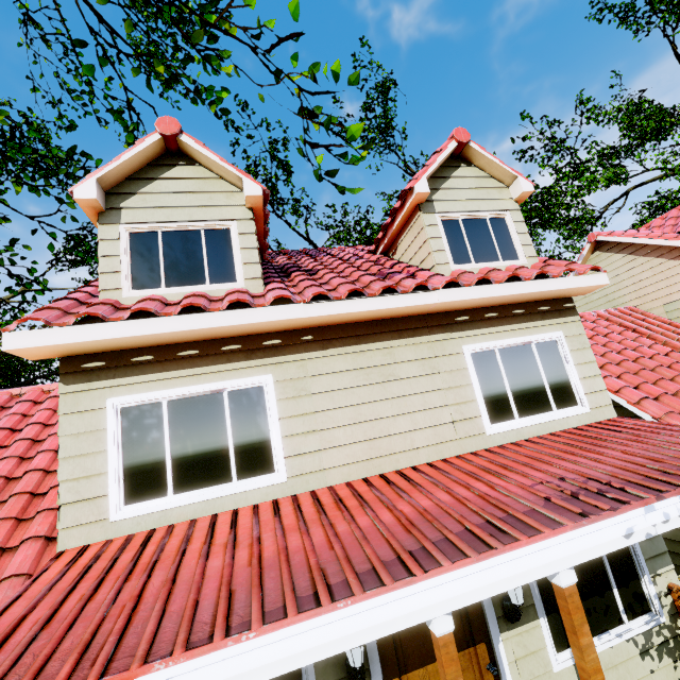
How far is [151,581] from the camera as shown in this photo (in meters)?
2.91

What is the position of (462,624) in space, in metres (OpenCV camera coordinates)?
(1.59, 3.68, 4.40)

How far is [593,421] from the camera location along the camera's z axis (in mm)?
5562

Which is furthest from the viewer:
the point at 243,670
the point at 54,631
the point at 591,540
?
the point at 591,540

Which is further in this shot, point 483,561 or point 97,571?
point 97,571

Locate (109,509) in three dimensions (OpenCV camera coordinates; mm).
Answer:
(-2616, 1928, 3867)

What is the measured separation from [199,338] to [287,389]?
1350 mm

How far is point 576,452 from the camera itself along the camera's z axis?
4441 mm

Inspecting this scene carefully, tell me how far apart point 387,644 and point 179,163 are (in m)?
7.20

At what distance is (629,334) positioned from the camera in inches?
385

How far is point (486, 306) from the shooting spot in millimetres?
5727

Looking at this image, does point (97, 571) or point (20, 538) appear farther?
point (20, 538)

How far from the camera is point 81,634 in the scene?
2.40 meters

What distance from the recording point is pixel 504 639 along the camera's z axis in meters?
4.37

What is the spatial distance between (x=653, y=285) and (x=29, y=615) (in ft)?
51.5

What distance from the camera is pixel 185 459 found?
13.8 ft

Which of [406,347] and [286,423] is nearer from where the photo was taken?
[286,423]

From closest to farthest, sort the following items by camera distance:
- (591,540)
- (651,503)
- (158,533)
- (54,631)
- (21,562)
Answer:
(54,631) < (591,540) < (651,503) < (158,533) < (21,562)

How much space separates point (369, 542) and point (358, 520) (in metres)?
0.47

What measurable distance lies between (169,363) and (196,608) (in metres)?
2.80

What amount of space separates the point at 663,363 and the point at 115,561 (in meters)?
11.6

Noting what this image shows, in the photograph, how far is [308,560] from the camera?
2.90 meters

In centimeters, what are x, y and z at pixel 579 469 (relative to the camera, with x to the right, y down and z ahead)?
(277, 149, 393)
